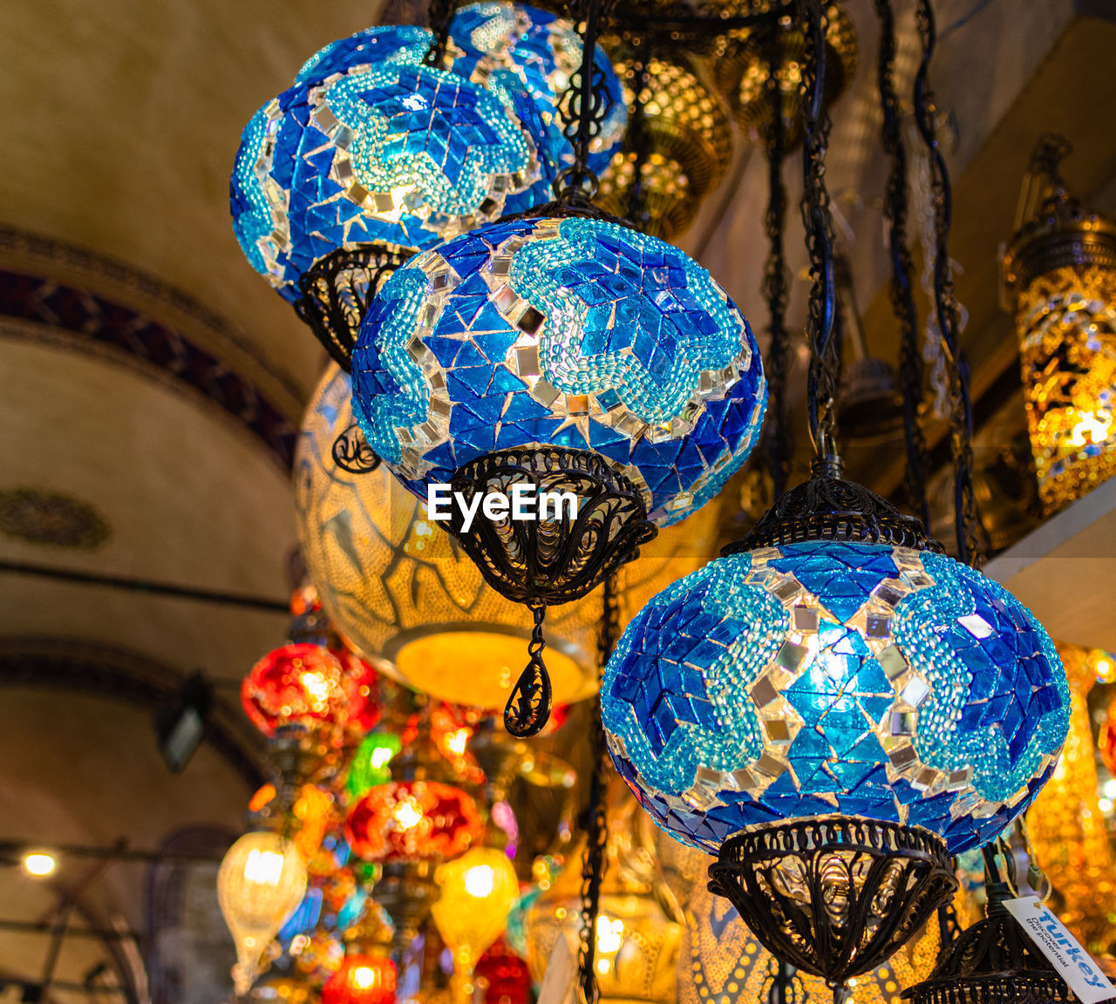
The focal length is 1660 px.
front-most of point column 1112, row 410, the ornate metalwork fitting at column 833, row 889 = ornate metalwork fitting at column 833, row 889
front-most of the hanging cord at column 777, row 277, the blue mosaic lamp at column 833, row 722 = blue mosaic lamp
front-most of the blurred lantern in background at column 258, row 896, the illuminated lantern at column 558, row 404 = illuminated lantern
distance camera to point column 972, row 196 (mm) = 1609
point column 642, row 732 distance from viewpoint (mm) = 753
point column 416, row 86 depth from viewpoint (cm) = 89.4
